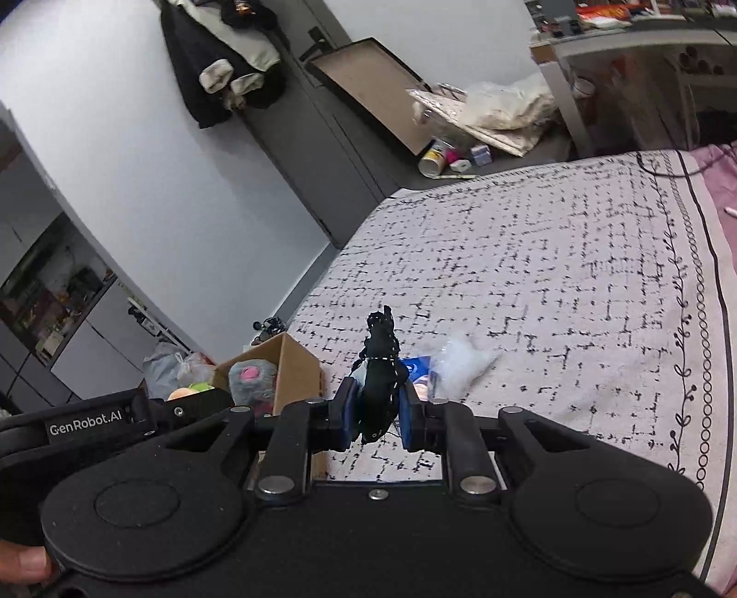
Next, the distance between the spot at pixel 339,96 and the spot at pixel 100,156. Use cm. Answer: 102.6 cm
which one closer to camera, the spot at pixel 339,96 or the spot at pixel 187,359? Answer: the spot at pixel 339,96
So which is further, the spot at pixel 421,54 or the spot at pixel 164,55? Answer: the spot at pixel 164,55
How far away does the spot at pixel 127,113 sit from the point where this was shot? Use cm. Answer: 99.8 cm
